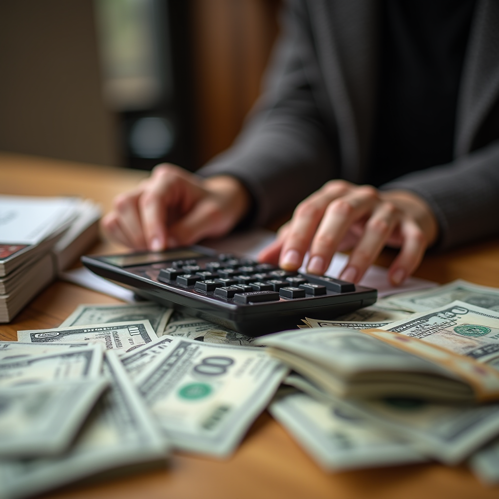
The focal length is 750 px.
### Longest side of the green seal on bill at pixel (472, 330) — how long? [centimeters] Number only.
1.8

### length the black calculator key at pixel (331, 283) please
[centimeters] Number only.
2.8

